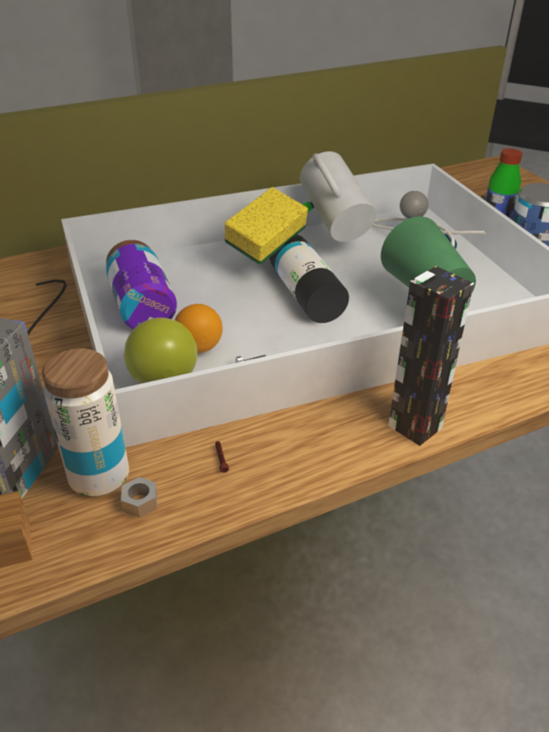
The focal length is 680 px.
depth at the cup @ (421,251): 0.807 metres.
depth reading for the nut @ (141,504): 0.638 metres.
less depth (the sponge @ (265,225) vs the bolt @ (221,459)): The bolt.
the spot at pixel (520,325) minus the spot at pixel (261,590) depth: -0.638 metres.
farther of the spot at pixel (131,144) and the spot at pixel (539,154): The spot at pixel (539,154).
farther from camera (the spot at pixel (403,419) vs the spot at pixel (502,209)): The spot at pixel (502,209).
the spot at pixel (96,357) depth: 0.608 metres.
